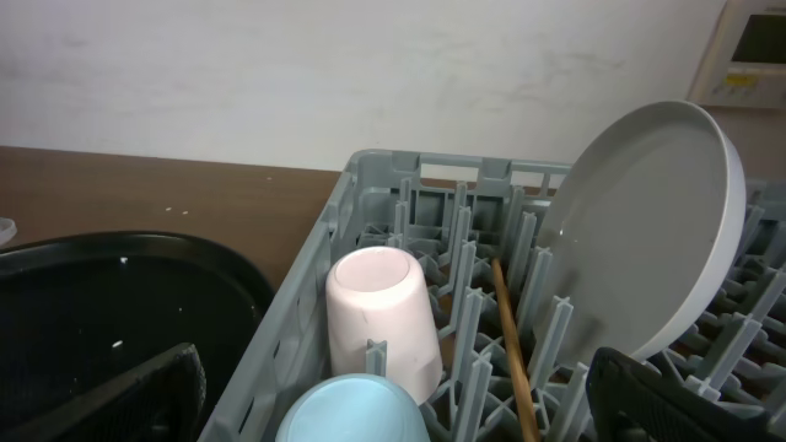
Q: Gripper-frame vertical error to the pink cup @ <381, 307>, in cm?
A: Go 6.1 centimeters down.
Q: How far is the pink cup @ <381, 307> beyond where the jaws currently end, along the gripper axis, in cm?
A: It's 10.4 centimeters.
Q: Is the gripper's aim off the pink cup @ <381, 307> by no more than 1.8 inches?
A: No
